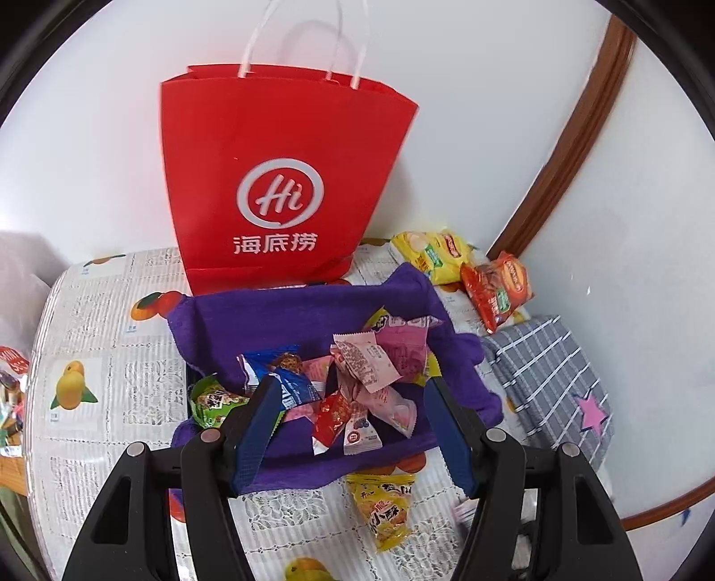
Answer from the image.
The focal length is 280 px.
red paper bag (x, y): x=277, y=178
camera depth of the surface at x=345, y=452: 25.1 centimeters
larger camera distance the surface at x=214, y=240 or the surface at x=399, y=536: The surface at x=214, y=240
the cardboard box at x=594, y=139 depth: Cardboard box not visible
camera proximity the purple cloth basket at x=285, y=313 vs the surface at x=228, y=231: The surface at x=228, y=231
